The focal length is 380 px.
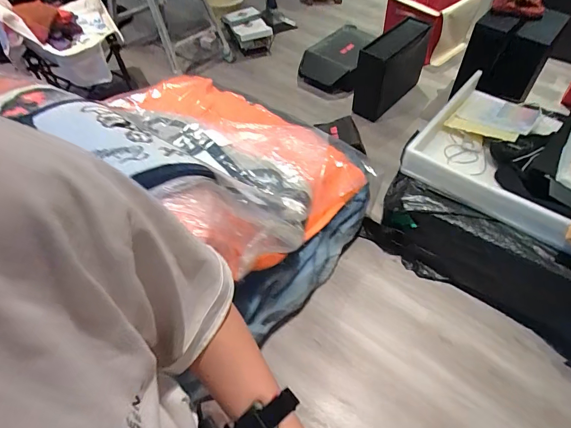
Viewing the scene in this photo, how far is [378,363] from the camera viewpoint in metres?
1.34

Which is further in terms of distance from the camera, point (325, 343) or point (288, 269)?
point (325, 343)

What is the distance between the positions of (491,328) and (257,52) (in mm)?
2300

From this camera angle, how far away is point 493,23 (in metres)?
1.99

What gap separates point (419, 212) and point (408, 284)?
1.140ft

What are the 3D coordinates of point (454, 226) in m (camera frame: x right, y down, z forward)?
(0.604, 0.045, 1.317)

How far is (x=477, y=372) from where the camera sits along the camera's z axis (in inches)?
51.70

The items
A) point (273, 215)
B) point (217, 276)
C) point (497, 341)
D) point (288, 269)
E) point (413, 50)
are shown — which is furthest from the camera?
point (413, 50)

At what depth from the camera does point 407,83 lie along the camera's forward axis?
2.41 m

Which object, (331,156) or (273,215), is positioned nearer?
(273,215)

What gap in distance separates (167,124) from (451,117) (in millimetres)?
1203

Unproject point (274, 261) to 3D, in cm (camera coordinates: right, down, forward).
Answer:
(-3.0, 13.5, 108.9)

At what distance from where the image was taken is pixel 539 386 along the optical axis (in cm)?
127.4

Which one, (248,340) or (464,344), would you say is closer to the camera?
(248,340)

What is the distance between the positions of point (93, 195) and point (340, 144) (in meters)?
1.27

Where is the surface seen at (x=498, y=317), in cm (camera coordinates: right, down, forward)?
(81.5, 39.7, 140.1)

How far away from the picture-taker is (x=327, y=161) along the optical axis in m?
1.31

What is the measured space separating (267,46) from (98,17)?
40.85 inches

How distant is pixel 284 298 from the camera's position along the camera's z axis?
50.70 inches

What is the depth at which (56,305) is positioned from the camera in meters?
0.19

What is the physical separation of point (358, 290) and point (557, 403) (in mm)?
772

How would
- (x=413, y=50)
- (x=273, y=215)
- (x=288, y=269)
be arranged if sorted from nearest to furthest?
(x=273, y=215) → (x=288, y=269) → (x=413, y=50)

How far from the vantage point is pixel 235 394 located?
0.36m
